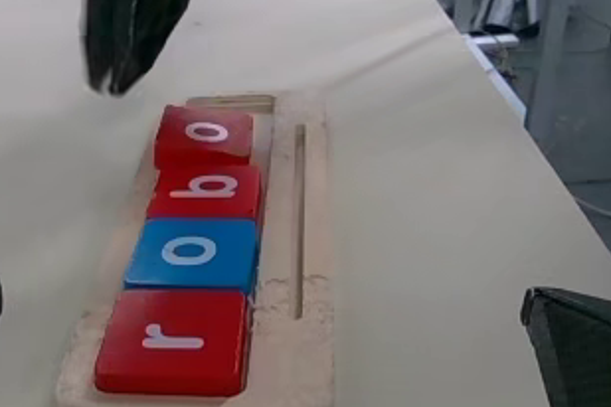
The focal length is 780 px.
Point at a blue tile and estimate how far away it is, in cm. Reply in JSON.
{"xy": [182, 255], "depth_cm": 20.0}
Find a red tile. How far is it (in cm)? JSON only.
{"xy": [174, 340], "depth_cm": 17.3}
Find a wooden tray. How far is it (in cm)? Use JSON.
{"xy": [283, 404], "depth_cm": 16.1}
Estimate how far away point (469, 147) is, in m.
0.26
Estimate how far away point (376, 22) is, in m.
0.38
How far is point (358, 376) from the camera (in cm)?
17.6
